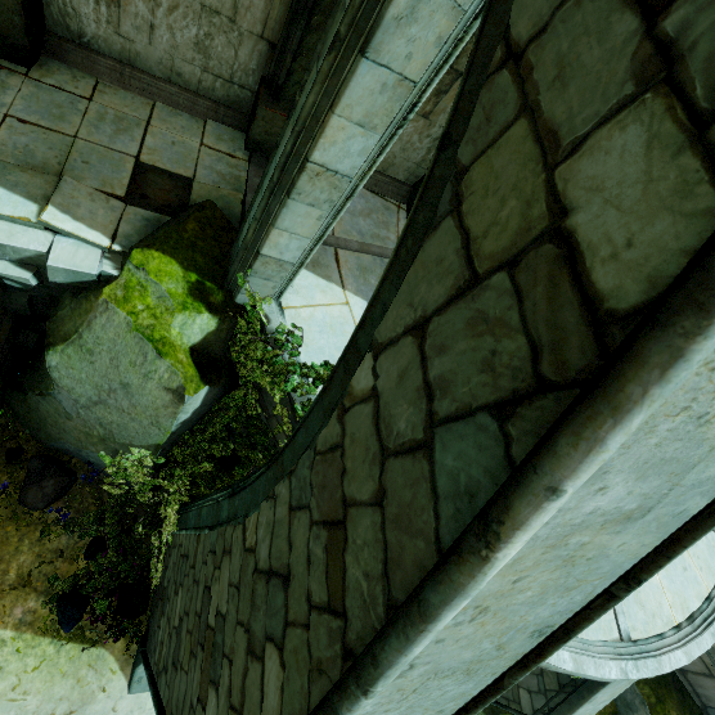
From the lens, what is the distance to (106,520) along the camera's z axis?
269 inches

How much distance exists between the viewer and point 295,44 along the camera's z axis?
18.4 ft

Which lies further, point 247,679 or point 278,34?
point 278,34

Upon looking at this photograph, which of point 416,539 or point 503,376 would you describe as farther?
point 416,539

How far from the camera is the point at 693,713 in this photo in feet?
29.1

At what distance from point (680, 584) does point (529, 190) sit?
412 inches

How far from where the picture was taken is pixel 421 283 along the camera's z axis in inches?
59.2

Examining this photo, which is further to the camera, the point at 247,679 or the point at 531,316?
the point at 247,679

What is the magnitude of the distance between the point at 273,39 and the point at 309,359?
4804 mm

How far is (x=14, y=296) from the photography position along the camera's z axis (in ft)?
18.6

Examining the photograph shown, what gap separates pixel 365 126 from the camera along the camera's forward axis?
335cm

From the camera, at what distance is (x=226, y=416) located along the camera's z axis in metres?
6.51

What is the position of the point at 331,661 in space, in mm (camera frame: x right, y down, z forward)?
(-104, 1136, 1595)

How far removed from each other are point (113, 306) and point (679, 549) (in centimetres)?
566

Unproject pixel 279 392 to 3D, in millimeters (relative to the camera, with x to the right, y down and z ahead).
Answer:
(-1056, 462, 5499)

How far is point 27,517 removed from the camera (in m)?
6.49

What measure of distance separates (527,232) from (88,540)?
325 inches

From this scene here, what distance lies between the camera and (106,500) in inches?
279

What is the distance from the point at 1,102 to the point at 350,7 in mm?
5435

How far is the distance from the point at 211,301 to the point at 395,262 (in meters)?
4.41

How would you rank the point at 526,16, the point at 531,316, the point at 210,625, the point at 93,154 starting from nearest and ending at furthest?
the point at 531,316
the point at 526,16
the point at 210,625
the point at 93,154

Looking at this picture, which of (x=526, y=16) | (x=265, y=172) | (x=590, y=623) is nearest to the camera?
(x=526, y=16)

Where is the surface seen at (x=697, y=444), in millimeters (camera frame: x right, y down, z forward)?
(790, 199, 1013)
